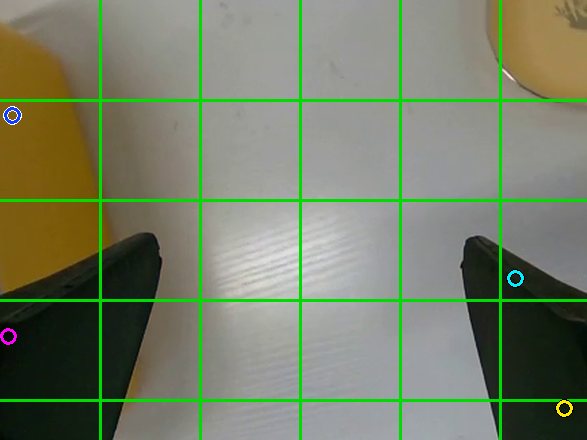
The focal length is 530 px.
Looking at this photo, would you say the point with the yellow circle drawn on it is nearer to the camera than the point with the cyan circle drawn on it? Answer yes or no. Yes
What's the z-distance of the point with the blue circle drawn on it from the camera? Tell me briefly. Roughly 30.5 centimetres.
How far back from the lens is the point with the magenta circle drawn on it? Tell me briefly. 8.5 centimetres.
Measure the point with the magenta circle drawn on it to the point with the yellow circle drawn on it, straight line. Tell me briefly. It comes to 8.8 centimetres.
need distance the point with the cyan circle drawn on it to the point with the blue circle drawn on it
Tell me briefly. They're about 29.3 centimetres apart.
